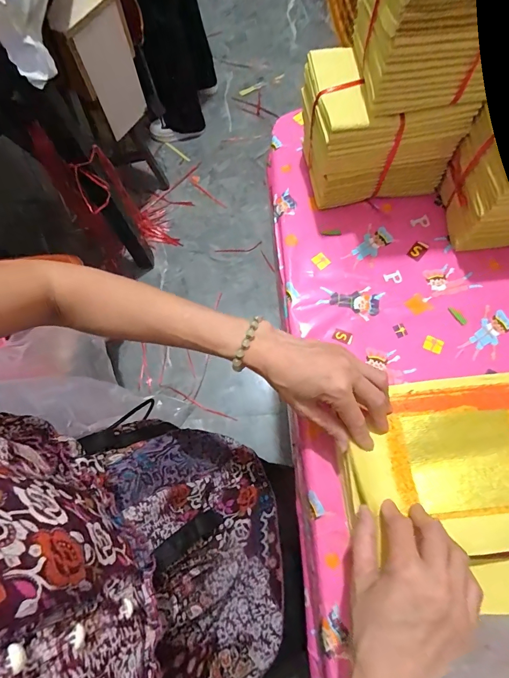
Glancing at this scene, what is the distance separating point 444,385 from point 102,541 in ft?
1.138

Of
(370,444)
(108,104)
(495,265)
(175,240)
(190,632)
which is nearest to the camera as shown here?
(370,444)

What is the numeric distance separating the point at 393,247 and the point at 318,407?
257 mm

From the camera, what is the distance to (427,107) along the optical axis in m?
0.376

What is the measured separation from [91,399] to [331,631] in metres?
0.541

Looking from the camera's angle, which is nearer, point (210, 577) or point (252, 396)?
point (210, 577)

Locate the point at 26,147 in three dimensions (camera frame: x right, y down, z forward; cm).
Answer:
(-77.4, -65.0, 124.0)

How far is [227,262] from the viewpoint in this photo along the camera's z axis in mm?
1351

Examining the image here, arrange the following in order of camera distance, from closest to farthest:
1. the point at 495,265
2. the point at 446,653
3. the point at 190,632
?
the point at 446,653
the point at 190,632
the point at 495,265

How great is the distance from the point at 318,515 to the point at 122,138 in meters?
1.328

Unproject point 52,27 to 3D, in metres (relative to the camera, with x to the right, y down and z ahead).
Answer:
(-0.468, -0.723, 0.847)

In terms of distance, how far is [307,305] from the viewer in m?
0.461

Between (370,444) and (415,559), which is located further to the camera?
(370,444)

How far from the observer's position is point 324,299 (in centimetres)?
46.2

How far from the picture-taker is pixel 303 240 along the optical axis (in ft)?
1.623

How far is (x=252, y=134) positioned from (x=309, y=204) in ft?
3.819

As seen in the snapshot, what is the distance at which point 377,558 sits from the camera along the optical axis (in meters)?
0.292

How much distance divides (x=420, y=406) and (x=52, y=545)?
1.108ft

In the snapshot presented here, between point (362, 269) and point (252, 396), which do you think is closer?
point (362, 269)

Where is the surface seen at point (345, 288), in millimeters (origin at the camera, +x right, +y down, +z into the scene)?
(116, -65, 467)

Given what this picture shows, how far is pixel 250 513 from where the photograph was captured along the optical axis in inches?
21.96

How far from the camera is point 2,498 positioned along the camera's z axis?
21.0 cm

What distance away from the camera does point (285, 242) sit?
0.500 metres
